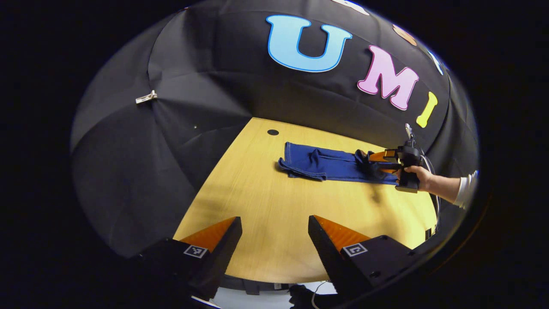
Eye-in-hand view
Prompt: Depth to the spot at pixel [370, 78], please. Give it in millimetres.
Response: 373 millimetres

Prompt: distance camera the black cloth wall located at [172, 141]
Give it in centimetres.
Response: 45.1 centimetres

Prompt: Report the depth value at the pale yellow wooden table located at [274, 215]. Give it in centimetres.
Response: 29.9 centimetres

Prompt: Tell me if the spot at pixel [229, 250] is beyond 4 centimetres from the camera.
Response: yes

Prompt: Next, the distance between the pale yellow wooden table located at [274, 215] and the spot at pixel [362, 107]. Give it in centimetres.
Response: 62.9 centimetres

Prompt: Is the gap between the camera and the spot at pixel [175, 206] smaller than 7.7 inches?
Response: no

